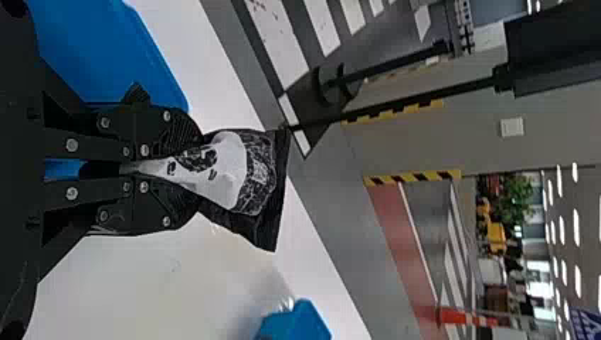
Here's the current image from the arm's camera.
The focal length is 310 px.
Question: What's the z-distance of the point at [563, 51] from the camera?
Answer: 1.16 m.

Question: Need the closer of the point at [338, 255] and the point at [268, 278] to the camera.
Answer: The point at [268, 278].

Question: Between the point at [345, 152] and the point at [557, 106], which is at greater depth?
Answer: The point at [345, 152].

